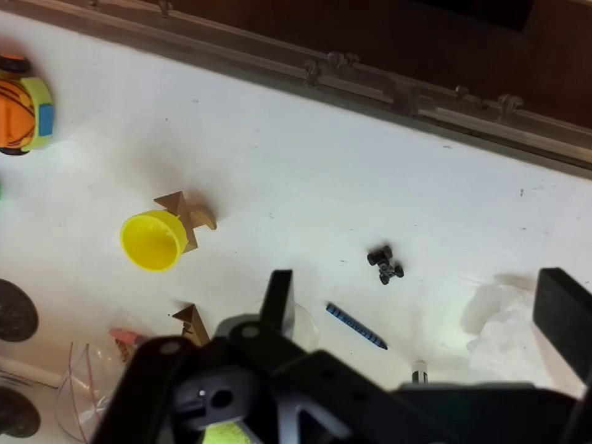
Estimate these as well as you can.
(1) Please tell me the depth of the tiny black car @ (x=385, y=264) as seen from the camera.
Solution: ~46.2 cm.
(2) the depth at the white counter @ (x=329, y=160)?
Solution: ~44.9 cm.
(3) how far is the tiny black car @ (x=385, y=264) from the white counter @ (x=329, y=160) in real life
Solution: ~12.1 cm.
(4) Find the depth of the yellow bowl @ (x=153, y=241).
Solution: ~46.1 cm.
(5) What's the difference between how far the blue crayon @ (x=357, y=325) is and how far point (x=557, y=215) is from the camera?
Solution: ~8.9 cm.
(6) Point (x=195, y=291) vs point (x=493, y=197), which is nearer the lens?
Solution: Point (x=493, y=197).
